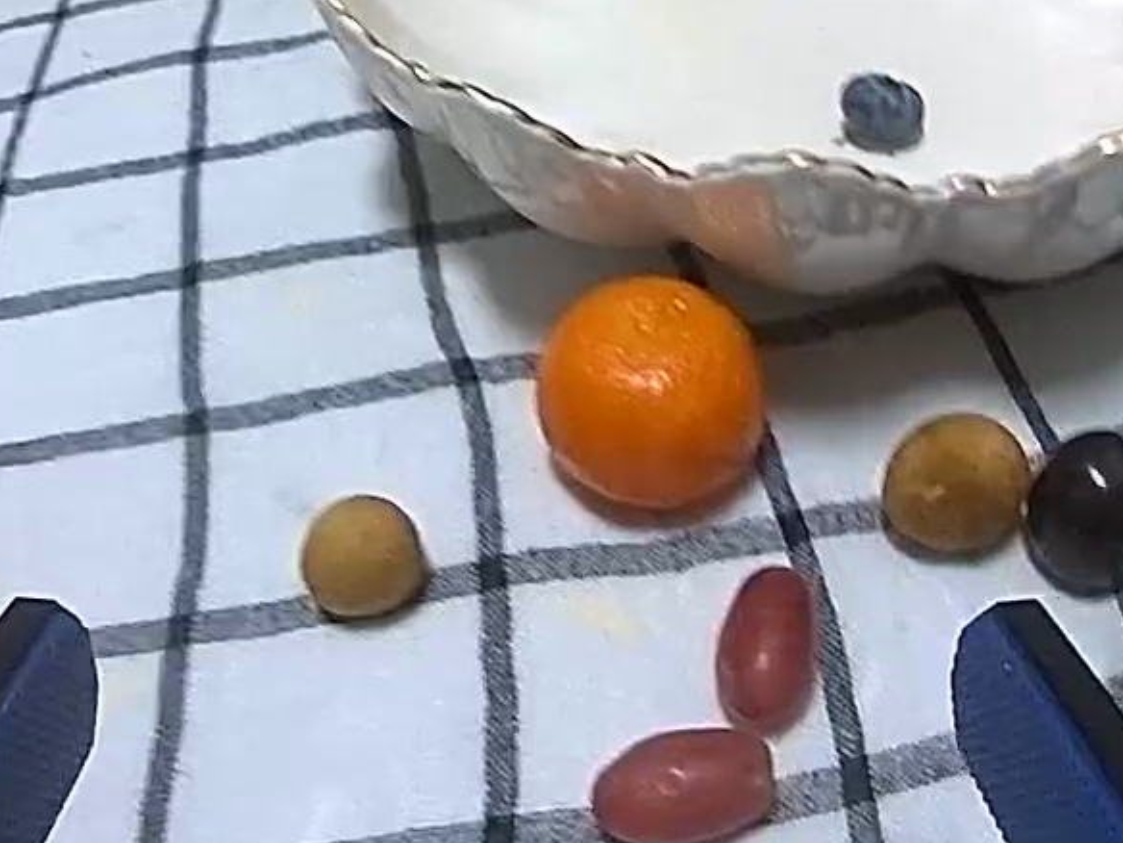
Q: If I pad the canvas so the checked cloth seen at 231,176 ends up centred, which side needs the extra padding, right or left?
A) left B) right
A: A
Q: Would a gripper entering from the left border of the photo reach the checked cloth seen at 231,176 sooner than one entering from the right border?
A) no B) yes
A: B
